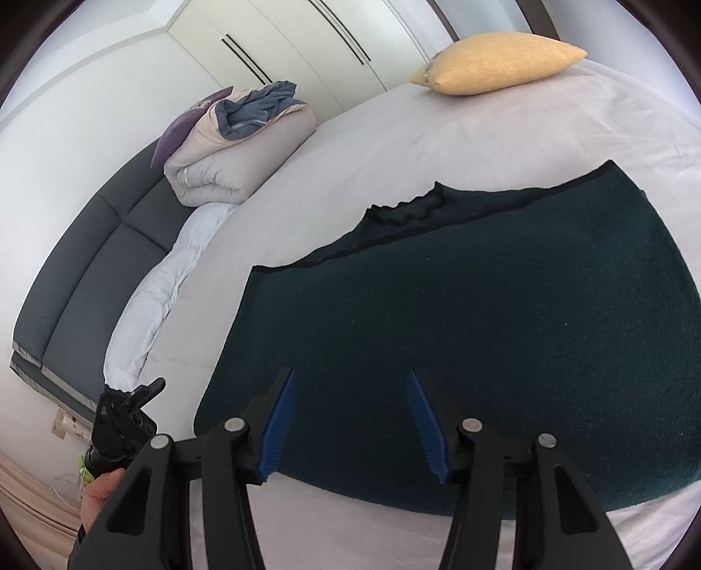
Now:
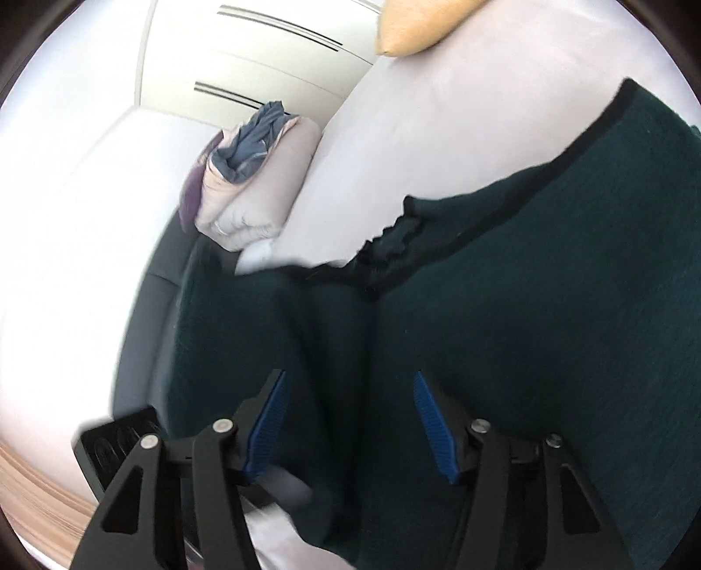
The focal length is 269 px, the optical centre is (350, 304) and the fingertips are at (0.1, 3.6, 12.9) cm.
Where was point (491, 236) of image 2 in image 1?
[506, 214]
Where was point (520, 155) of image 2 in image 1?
[526, 181]
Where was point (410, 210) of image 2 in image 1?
[438, 190]
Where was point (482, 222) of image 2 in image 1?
[496, 209]
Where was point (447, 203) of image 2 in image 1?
[468, 194]
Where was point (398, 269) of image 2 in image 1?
[415, 227]
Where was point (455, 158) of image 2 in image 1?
[476, 172]
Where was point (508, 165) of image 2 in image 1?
[517, 184]
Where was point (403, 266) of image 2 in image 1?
[420, 226]
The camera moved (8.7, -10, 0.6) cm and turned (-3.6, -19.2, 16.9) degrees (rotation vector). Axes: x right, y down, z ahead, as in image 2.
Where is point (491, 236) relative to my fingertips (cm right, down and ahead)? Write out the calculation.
Same point in image 1: (506, 214)
Lens distortion: too large to triangulate
Depth ≈ 14.0 cm
Right of the camera ≈ 8.4 cm
Down from the camera ≈ -4.0 cm
From the fingertips = (right, down, depth) − fingertips = (8.4, -4.0, 14.0) − (0.1, 3.6, 12.9) = (8.3, -7.6, 1.1) cm
Between the fingers? no
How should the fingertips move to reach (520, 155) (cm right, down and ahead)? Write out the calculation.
Same point in image 1: (526, 181)
Lens distortion: too large to triangulate
Depth ≈ 13.8 cm
Right of the camera ≈ 11.9 cm
Down from the camera ≈ -10.4 cm
From the fingertips = (right, down, depth) − fingertips = (11.9, -10.4, 13.8) − (0.1, 3.6, 12.9) = (11.8, -14.0, 0.9) cm
Between the fingers? no
